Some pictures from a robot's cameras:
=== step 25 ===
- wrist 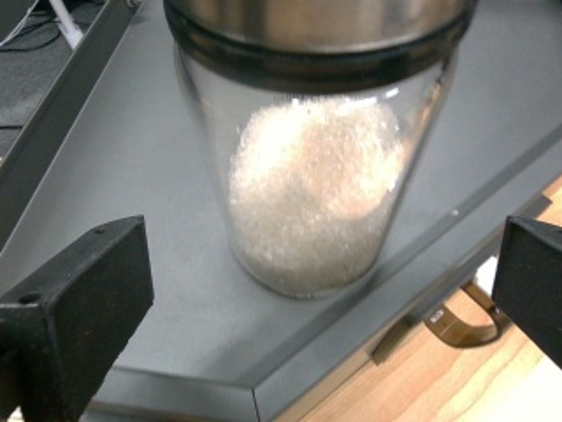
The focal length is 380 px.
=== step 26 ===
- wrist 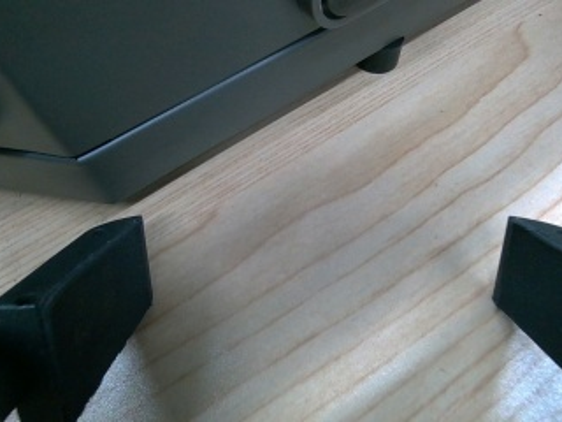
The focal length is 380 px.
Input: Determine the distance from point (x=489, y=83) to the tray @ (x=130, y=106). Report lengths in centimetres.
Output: 11.3
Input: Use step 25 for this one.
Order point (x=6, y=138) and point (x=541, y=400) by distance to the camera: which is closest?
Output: point (x=541, y=400)
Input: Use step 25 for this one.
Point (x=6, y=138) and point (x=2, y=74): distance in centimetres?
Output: 39.0
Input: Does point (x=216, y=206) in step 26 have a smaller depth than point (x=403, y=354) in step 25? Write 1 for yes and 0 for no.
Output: 1
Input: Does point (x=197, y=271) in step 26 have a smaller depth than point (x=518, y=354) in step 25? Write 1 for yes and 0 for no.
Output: 1
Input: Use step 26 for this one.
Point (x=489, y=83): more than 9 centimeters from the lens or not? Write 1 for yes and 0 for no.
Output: 1
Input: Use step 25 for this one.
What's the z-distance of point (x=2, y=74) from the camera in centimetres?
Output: 151.8
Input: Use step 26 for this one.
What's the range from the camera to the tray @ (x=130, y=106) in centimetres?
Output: 7.6
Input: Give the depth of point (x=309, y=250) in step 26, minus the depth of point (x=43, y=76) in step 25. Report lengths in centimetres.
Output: -140.0
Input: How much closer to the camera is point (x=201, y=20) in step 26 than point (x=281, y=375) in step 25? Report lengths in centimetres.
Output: 2.2
